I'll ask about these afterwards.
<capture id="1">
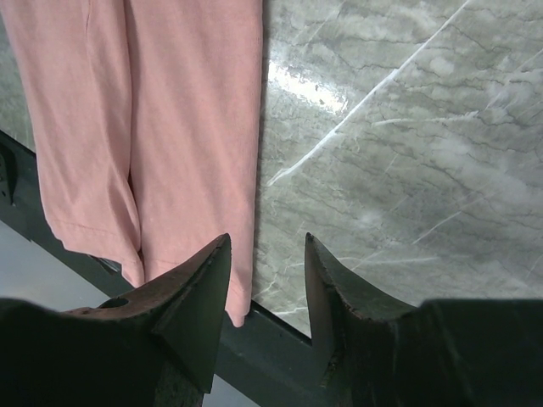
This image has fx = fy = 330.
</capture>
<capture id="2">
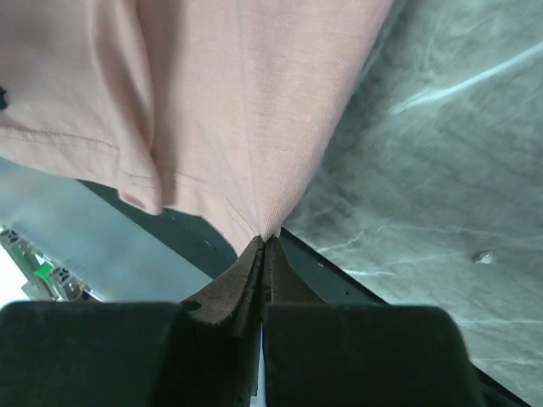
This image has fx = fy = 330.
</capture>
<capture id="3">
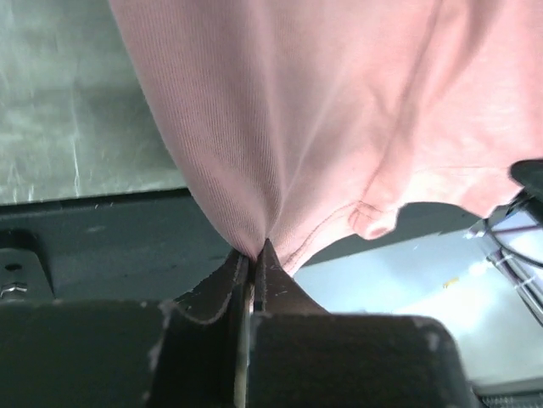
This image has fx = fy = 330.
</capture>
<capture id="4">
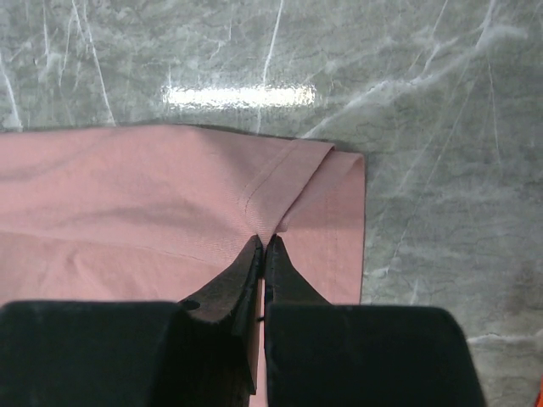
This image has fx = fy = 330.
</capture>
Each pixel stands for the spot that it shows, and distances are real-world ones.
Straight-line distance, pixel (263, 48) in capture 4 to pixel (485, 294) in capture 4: 8.6 in.
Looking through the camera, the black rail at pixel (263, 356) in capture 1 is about 11.4 in away.
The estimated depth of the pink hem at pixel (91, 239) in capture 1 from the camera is 12.3 in.
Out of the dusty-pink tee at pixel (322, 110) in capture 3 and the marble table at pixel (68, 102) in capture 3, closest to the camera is the marble table.
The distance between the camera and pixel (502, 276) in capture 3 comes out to 32.1 in.
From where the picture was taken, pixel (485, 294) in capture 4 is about 8.5 in away.
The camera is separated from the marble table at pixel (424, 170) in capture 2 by 5.4 in.
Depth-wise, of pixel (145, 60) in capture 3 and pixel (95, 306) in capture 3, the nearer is pixel (95, 306) in capture 3.
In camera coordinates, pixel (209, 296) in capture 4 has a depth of 3.2 in.
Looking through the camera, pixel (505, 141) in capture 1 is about 5.9 in away.
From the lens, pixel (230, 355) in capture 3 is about 2.4 in away.
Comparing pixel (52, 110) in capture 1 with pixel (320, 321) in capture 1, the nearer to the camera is pixel (320, 321) in capture 1.
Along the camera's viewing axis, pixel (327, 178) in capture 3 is 7.3 in out.
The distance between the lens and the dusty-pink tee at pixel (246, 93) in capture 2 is 5.6 in.
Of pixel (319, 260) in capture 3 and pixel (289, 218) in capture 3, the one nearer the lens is pixel (289, 218) in capture 3.
